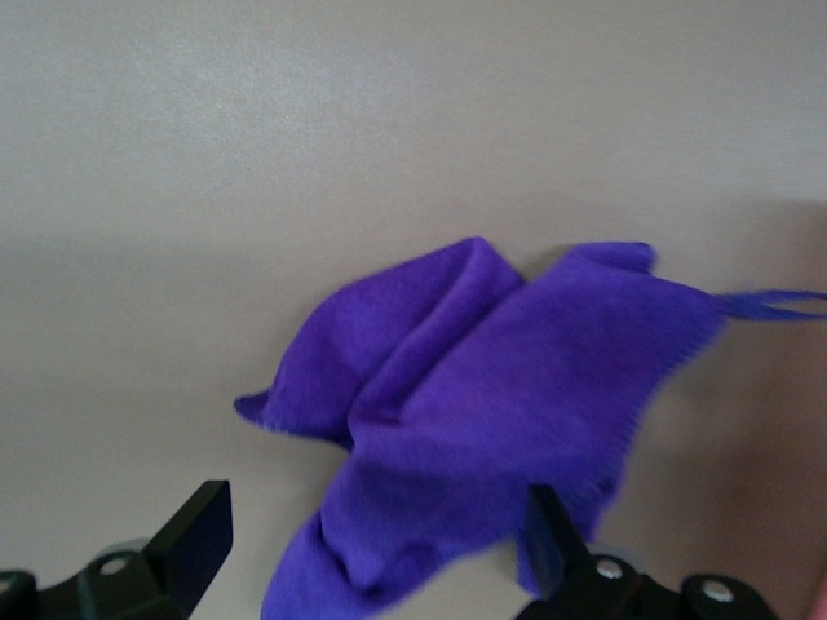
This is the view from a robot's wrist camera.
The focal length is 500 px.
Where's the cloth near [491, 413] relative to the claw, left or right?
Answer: In this image, the cloth near [491, 413] sits on the gripper's right.
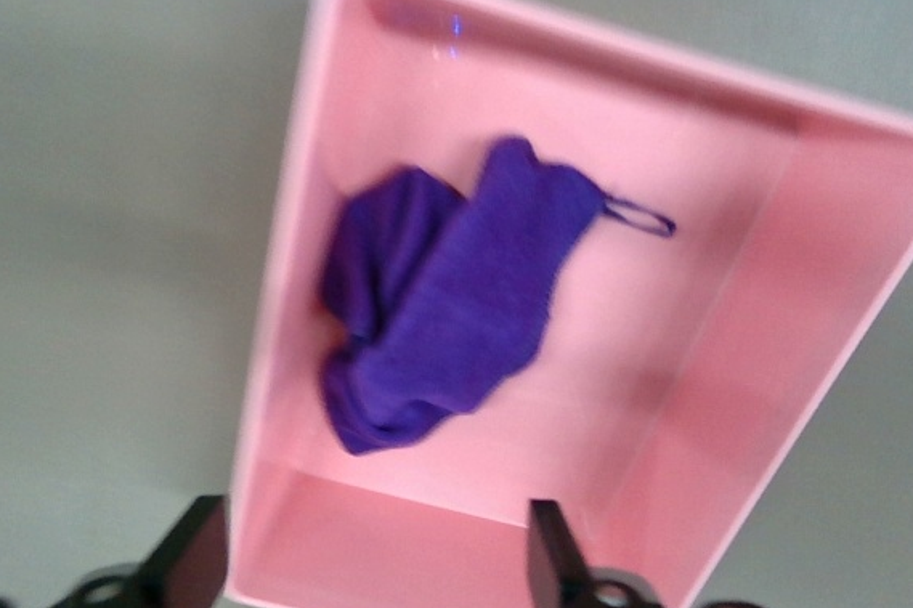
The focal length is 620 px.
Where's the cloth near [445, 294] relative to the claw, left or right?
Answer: In this image, the cloth near [445, 294] sits on the gripper's right.
